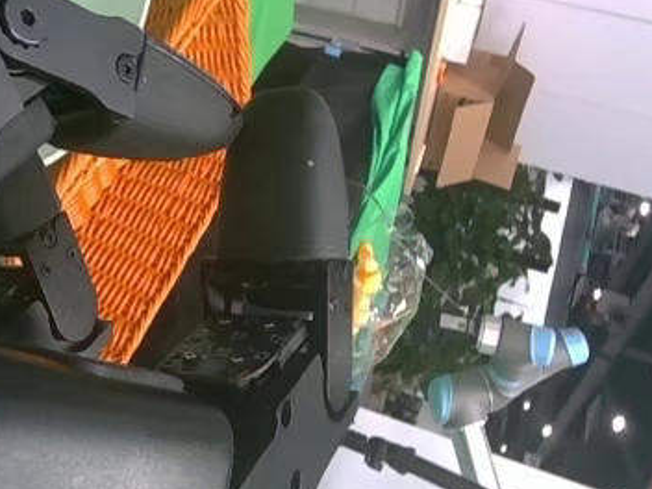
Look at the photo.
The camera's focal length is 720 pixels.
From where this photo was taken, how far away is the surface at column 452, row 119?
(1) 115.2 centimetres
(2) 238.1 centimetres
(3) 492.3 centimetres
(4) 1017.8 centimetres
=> 2
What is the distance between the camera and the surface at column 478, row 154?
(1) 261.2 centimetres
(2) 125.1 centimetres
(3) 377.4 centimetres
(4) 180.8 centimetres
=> 1
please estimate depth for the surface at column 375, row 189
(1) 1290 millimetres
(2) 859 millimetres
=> 1
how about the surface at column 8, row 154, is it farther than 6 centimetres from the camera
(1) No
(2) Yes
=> 2
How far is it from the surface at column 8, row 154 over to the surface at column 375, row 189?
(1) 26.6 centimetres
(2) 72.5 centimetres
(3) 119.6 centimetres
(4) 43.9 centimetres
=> 3
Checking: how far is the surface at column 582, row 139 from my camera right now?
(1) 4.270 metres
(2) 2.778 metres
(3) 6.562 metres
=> 2
